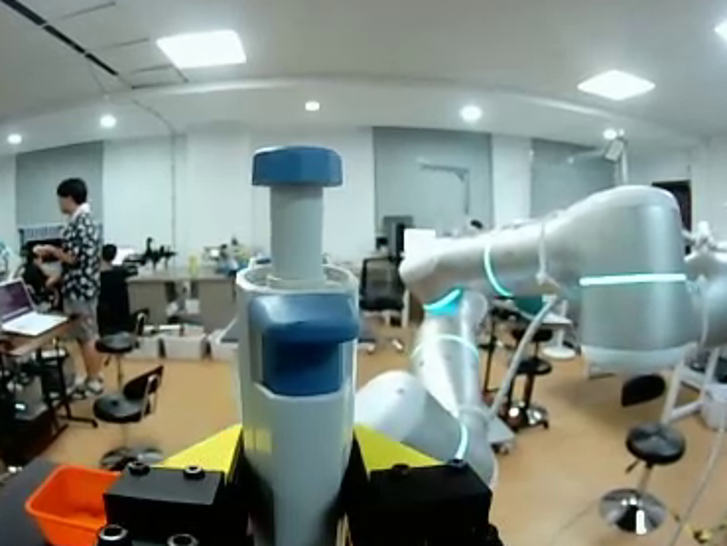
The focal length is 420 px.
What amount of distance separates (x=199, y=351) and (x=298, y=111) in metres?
2.84

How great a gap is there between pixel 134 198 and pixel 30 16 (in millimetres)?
3558

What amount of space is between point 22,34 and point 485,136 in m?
5.48

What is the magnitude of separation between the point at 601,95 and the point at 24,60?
5.42m

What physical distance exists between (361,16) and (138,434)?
3064 mm

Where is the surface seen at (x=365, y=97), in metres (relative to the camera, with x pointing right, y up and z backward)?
(0.065, 1.783, -4.021)

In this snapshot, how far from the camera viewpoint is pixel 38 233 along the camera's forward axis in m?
4.66

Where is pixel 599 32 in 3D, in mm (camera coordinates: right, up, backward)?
(1787, 1689, -2304)

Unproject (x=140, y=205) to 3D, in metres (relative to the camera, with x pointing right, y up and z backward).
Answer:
(-2.890, 0.896, -4.888)

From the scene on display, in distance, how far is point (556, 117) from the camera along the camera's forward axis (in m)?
4.41

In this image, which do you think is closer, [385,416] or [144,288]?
[385,416]

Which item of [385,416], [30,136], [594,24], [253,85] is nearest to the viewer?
[385,416]

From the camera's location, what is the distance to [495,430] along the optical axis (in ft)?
7.43

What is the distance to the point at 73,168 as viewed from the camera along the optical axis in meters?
4.68

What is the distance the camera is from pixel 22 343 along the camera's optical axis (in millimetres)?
1493

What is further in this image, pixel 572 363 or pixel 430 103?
pixel 430 103

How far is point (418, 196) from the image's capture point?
18.006 ft

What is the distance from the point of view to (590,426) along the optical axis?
2.42m

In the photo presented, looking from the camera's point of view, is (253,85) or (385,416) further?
(253,85)

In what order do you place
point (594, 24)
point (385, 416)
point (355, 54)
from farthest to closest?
point (355, 54), point (594, 24), point (385, 416)

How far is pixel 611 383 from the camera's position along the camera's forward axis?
310.4 centimetres

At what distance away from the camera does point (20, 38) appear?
68.08 inches

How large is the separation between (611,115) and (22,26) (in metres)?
5.65
